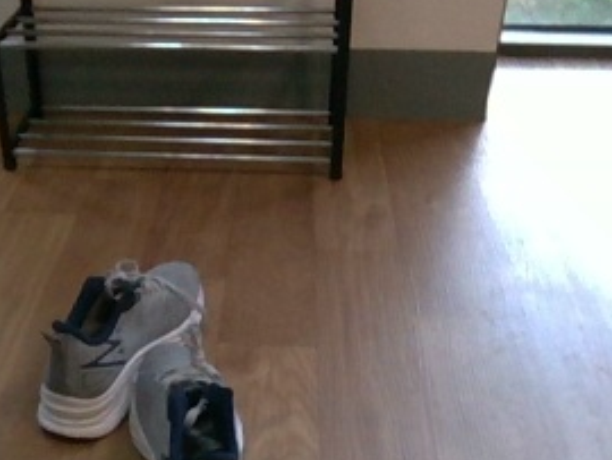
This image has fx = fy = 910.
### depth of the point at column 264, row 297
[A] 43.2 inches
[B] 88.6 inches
A

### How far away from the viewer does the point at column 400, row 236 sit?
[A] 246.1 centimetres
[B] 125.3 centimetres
B

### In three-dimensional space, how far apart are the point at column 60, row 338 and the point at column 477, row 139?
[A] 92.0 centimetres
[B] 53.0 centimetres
A

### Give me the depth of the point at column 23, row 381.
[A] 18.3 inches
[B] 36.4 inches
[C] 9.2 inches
B

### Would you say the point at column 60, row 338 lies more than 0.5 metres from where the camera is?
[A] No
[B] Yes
B

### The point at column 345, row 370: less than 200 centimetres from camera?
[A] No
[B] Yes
B

